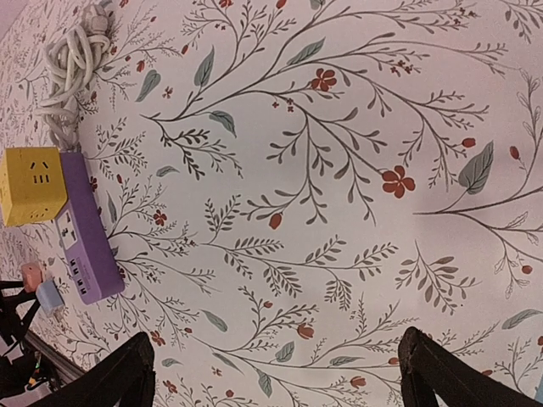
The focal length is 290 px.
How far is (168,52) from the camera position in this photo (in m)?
0.209

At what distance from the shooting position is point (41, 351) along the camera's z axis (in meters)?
0.413

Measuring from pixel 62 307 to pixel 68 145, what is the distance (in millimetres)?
238

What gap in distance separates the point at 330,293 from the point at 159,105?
19.3 centimetres

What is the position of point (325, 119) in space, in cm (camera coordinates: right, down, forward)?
(3.2, -5.0, 16.8)

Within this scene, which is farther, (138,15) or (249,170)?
(138,15)

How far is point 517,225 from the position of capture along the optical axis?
0.128m

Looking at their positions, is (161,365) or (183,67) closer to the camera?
(183,67)

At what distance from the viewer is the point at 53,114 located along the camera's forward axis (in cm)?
23.1

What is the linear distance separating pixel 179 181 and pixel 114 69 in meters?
0.145

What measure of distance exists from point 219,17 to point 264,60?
59 millimetres

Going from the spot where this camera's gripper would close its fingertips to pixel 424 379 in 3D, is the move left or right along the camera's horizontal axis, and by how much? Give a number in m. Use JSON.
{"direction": "right", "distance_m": 0.049}

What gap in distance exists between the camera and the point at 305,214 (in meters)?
0.179

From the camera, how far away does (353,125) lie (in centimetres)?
16.2

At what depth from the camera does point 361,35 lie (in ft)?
0.502

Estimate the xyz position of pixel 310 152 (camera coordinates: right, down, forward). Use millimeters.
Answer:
(23, -30, 174)

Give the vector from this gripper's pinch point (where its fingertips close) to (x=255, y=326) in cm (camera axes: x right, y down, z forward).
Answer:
(-1.4, 3.9, 10.8)

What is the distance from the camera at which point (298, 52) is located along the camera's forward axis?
170mm

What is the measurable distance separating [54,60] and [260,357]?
0.329 m

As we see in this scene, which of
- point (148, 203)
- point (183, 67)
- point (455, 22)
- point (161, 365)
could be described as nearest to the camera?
point (455, 22)

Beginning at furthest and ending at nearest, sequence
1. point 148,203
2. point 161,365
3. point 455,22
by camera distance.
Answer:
point 161,365
point 148,203
point 455,22

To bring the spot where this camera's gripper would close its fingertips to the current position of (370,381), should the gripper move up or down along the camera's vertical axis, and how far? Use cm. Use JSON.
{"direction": "down", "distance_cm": 7.5}

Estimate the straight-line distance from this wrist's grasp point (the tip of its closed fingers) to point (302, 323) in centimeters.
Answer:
10.0

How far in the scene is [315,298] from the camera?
7.15 inches

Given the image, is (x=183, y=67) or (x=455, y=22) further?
(x=183, y=67)

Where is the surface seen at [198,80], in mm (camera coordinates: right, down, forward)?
(-56, -91, 200)

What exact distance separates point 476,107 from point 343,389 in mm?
209
